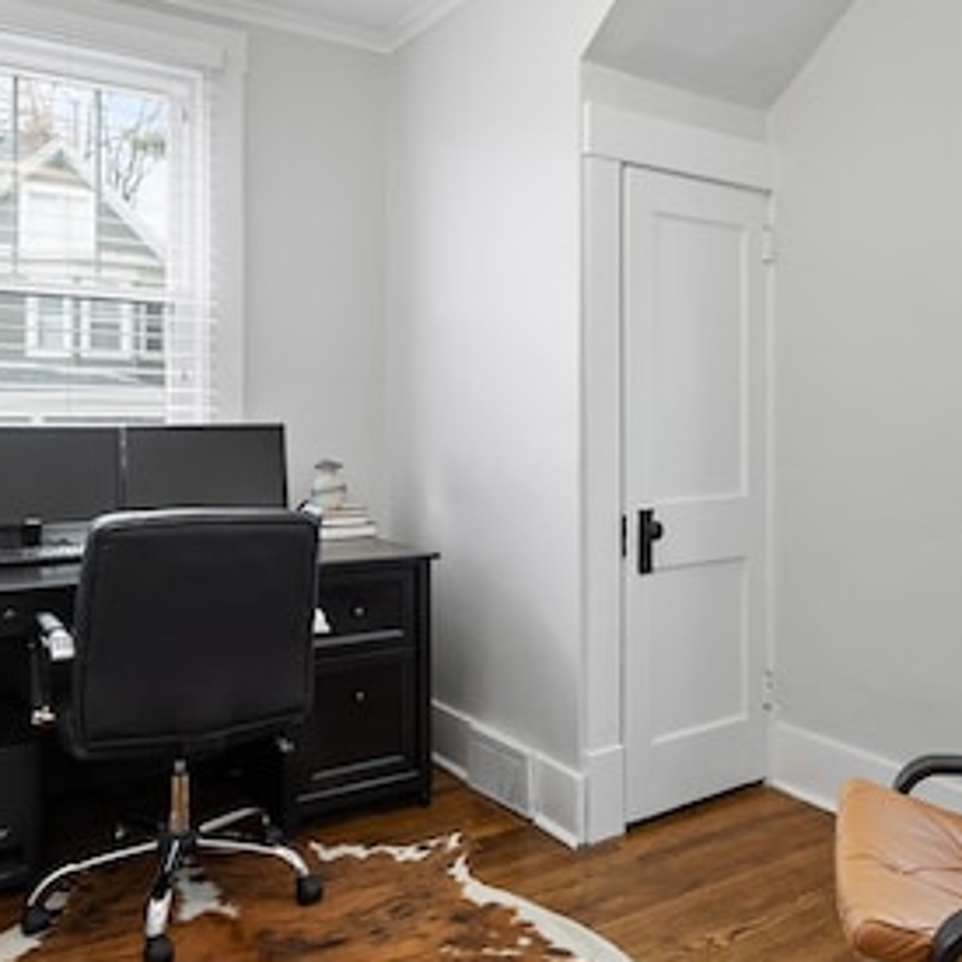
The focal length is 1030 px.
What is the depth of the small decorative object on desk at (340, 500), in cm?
364.5
